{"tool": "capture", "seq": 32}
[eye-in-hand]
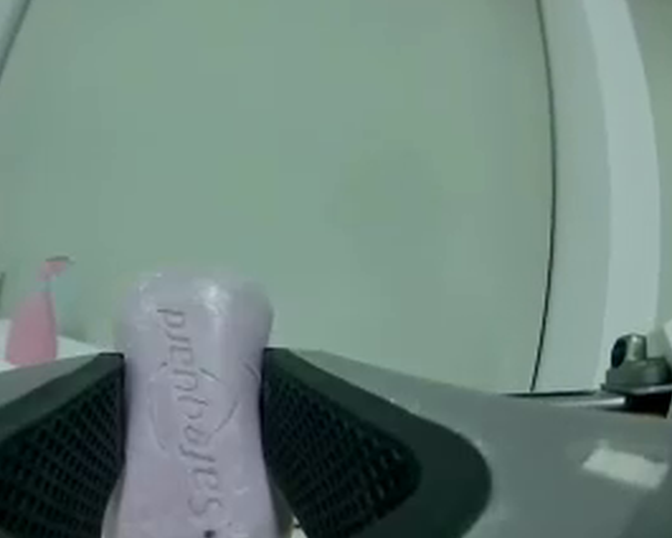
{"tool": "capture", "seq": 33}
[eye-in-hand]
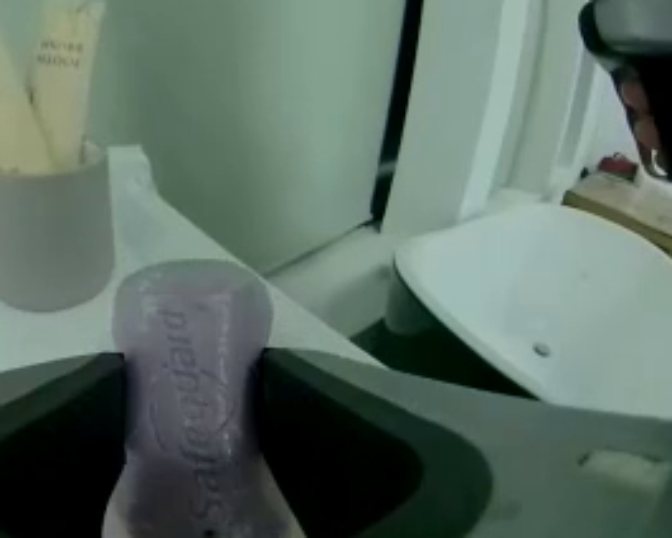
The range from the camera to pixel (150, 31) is 361 millimetres.
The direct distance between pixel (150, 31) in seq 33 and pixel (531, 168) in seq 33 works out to 1229 millimetres.
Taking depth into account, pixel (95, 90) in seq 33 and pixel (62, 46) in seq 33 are 209 millimetres apart.
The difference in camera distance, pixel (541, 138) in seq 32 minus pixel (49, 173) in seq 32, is 317 millimetres.
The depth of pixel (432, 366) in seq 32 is 948 millimetres.
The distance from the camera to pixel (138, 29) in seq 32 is 729 millimetres.
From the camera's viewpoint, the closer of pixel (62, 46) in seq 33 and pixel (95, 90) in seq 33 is pixel (62, 46) in seq 33.
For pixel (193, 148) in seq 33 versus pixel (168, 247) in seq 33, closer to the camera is pixel (168, 247) in seq 33.
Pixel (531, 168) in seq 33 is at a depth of 1243 millimetres.
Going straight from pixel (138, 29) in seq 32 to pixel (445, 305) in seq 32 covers 1011 millimetres.
